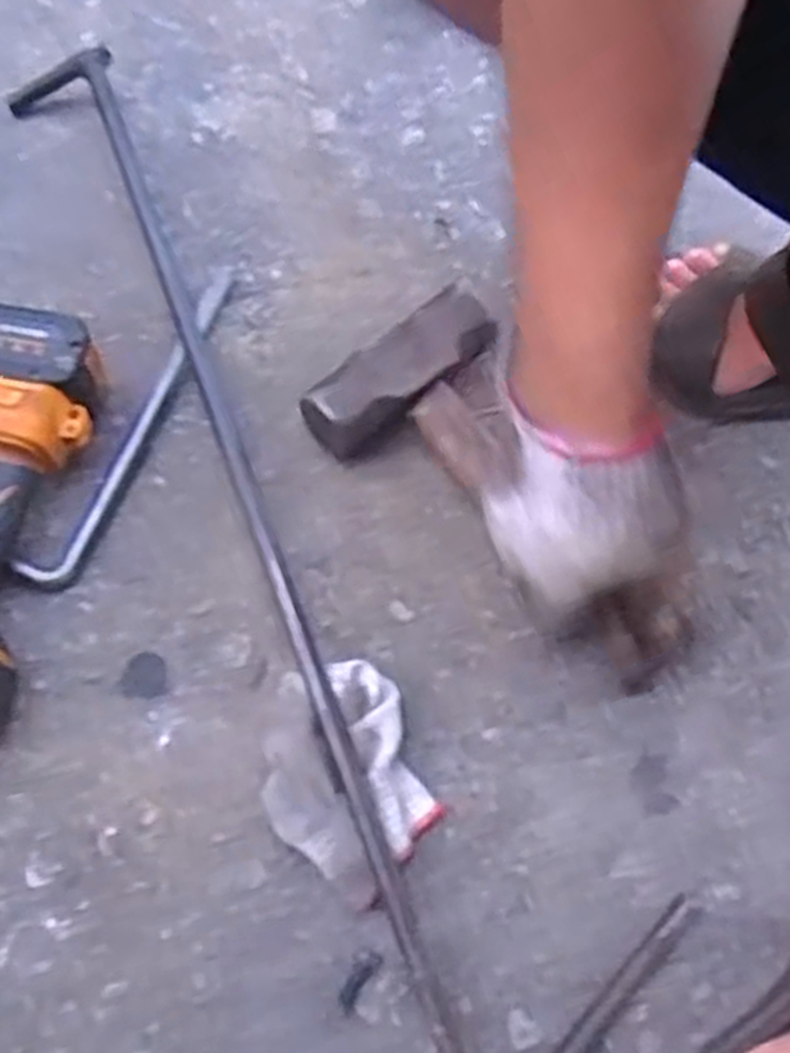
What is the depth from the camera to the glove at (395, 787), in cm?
55.4
